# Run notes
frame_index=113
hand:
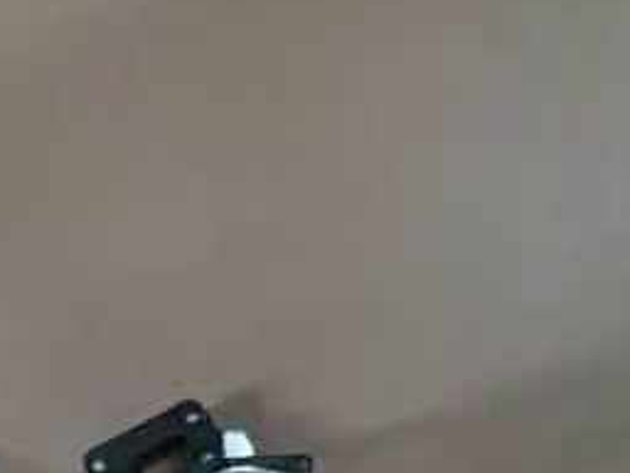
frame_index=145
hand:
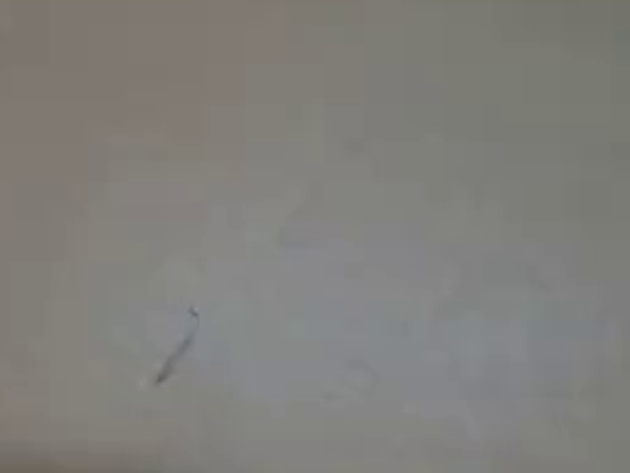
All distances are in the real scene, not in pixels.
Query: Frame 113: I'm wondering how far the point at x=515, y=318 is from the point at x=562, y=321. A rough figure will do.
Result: 20mm
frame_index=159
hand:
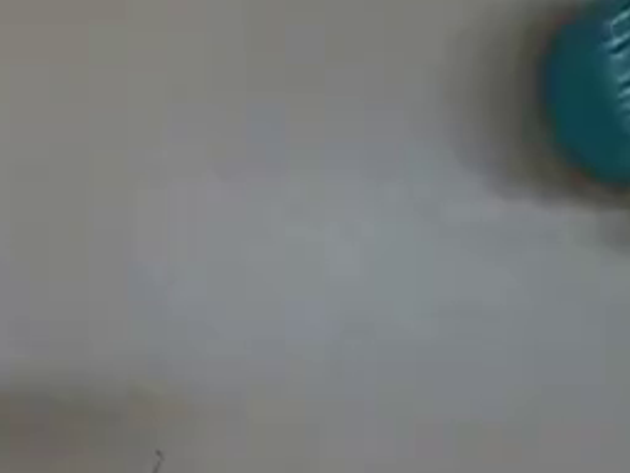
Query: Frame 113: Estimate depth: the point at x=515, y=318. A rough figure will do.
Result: 464mm
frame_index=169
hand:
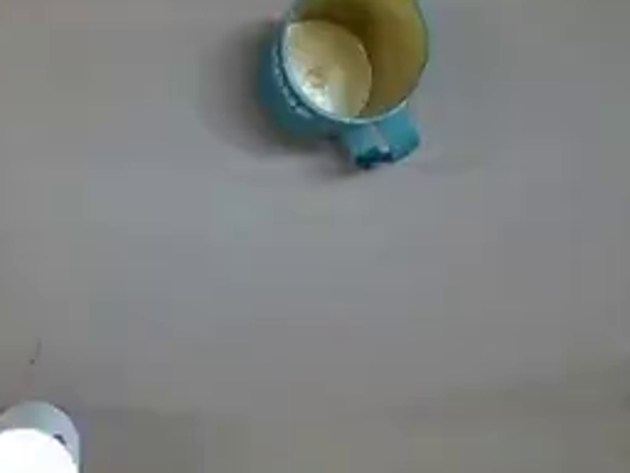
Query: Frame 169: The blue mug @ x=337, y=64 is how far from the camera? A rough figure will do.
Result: 609mm
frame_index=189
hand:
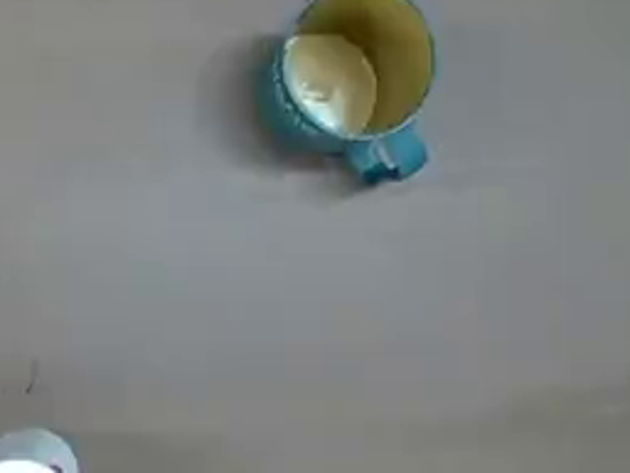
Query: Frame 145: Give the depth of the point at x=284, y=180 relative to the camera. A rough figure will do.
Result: 244mm
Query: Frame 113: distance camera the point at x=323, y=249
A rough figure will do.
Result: 472mm
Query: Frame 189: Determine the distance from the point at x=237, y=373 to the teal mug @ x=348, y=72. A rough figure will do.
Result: 190mm
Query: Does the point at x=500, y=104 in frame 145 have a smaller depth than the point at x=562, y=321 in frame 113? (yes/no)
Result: yes
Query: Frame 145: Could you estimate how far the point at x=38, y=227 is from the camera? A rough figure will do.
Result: 229mm
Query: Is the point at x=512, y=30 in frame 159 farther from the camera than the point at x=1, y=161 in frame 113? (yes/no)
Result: no
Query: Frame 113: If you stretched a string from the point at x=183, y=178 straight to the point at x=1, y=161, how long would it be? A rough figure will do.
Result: 97mm
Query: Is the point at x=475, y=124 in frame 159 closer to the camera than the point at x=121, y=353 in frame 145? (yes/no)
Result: no
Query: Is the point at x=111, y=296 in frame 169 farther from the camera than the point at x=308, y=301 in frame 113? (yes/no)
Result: yes
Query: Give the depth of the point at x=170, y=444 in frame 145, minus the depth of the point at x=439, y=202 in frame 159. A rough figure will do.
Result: -169mm
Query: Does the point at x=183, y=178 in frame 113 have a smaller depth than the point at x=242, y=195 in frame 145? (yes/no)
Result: no
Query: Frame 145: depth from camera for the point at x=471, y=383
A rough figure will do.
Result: 244mm
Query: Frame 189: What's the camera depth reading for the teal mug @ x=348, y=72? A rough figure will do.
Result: 592mm
